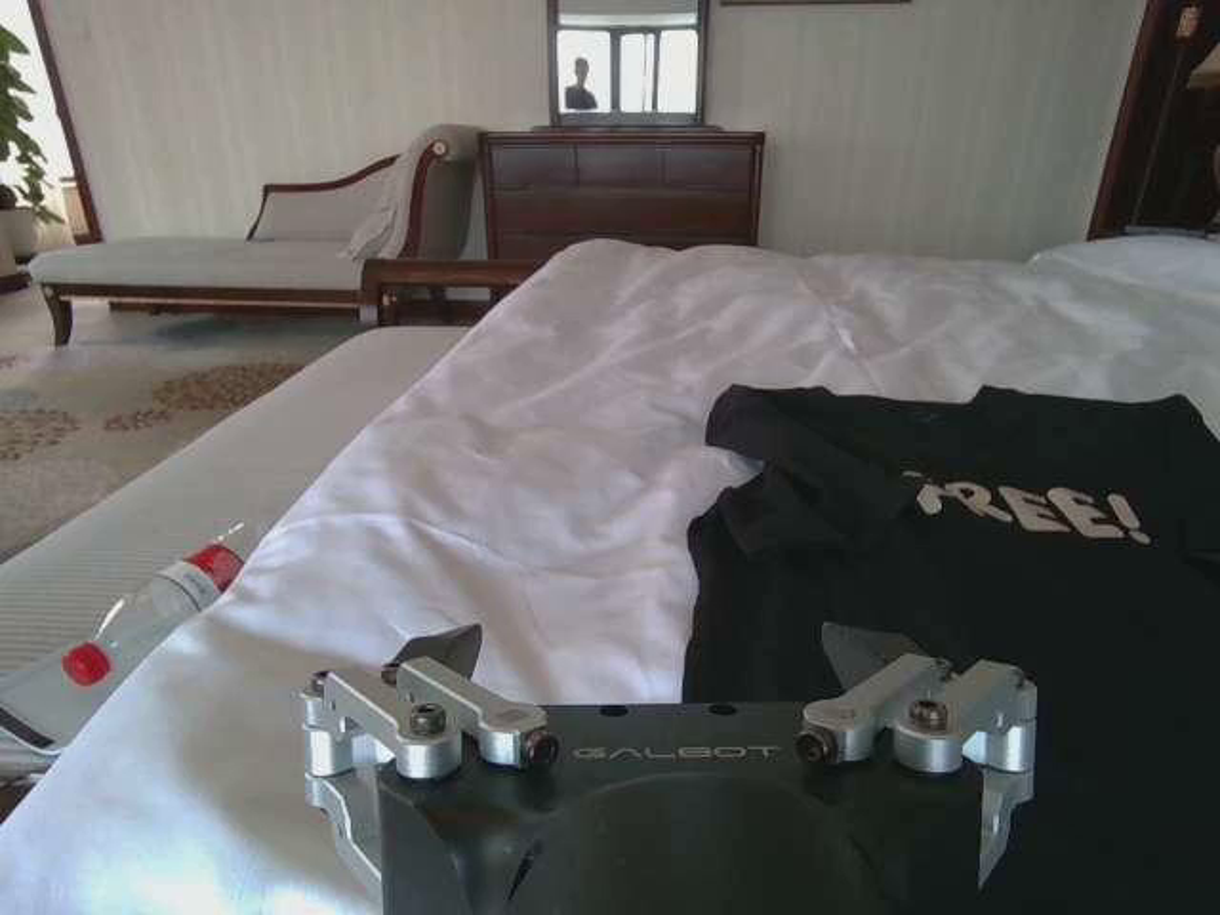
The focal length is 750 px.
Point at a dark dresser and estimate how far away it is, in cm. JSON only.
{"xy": [675, 189], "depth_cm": 306.5}
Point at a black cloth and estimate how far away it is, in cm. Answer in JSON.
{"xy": [1032, 532], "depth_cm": 50.6}
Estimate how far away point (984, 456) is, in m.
0.609
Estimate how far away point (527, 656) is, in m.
0.389
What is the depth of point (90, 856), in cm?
24.6
